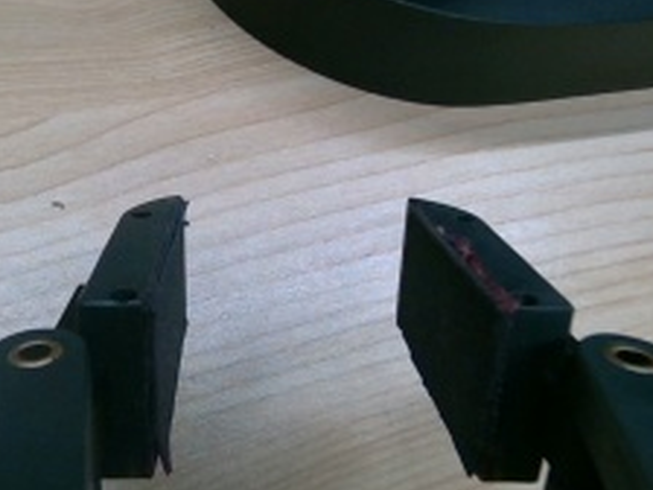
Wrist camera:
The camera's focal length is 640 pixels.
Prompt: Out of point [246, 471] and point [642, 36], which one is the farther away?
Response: point [642, 36]

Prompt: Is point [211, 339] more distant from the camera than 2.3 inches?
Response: yes

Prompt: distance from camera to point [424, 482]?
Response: approximately 5.0 inches

